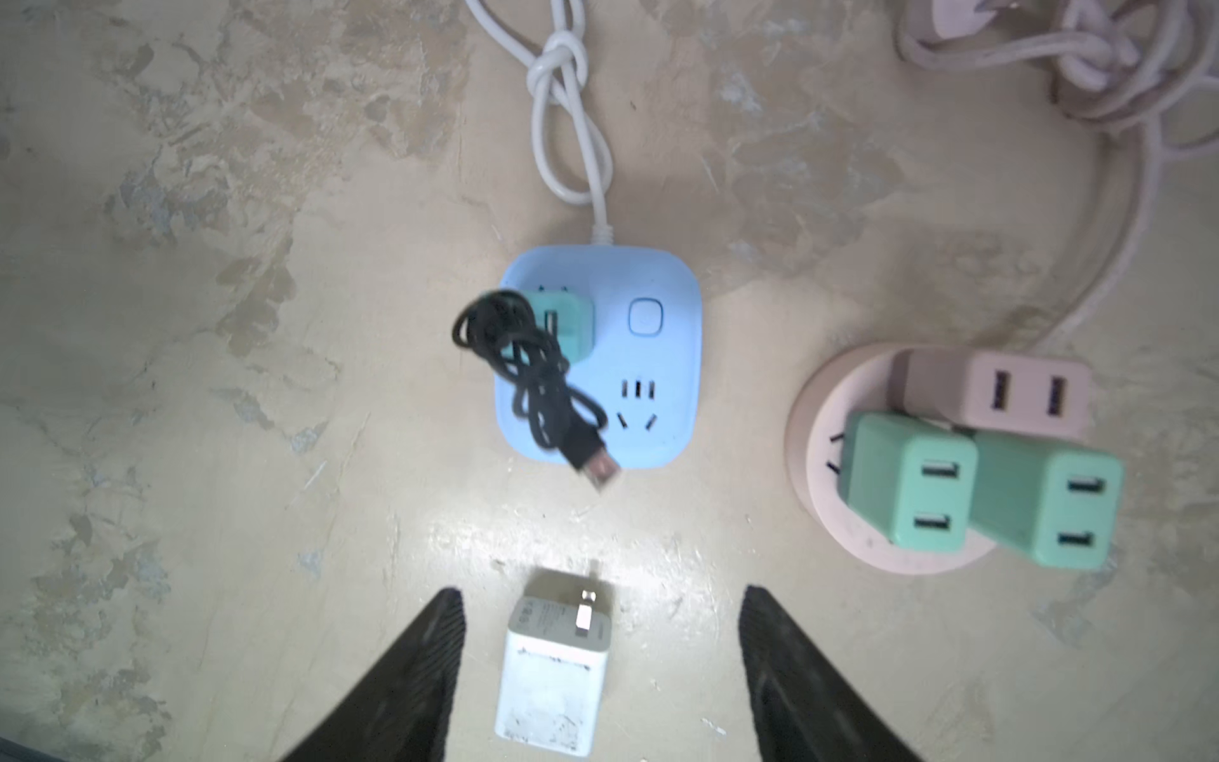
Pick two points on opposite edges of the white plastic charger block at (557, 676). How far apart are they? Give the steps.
Physical size ≈ 5.1 cm
Edge pixels: (503, 668), (603, 684)
Apparent size = √((603 − 503)² + (684 − 668)²) = 101 px
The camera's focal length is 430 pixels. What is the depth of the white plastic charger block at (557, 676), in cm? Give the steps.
Distance = focal length × physical size / apparent size = 430 × 5.1 / 101 = 21.7 cm
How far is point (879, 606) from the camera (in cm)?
23.2
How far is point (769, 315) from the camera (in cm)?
22.3
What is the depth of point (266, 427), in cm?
25.3
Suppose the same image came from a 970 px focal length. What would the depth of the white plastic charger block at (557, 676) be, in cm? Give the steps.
Distance = focal length × physical size / apparent size = 970 × 5.1 / 101 = 49.0 cm
